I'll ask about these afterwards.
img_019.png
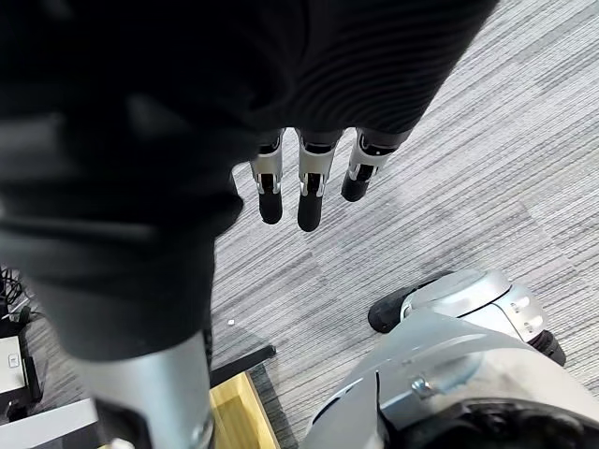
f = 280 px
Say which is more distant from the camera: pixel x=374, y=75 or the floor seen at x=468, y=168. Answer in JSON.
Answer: {"answer": "floor seen at x=468, y=168"}
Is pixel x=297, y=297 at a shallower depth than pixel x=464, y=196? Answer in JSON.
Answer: {"answer": false}
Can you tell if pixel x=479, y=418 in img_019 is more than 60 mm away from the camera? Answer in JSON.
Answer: {"answer": true}
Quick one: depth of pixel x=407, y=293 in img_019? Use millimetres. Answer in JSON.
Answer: {"answer_mm": 517}
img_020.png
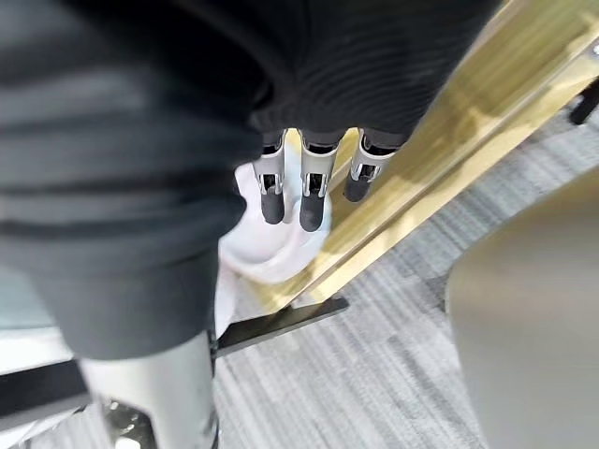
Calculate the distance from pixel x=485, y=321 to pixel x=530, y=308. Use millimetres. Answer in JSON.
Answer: {"answer_mm": 21}
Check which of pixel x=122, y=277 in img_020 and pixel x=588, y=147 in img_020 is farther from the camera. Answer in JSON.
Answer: {"answer": "pixel x=588, y=147 in img_020"}
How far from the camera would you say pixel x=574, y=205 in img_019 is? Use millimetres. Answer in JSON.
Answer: {"answer_mm": 449}
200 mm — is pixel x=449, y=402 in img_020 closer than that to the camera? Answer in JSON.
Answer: {"answer": false}
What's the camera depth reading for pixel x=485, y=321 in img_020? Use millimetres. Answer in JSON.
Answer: {"answer_mm": 138}
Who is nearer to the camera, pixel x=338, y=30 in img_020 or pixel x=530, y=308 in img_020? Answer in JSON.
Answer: {"answer": "pixel x=338, y=30 in img_020"}
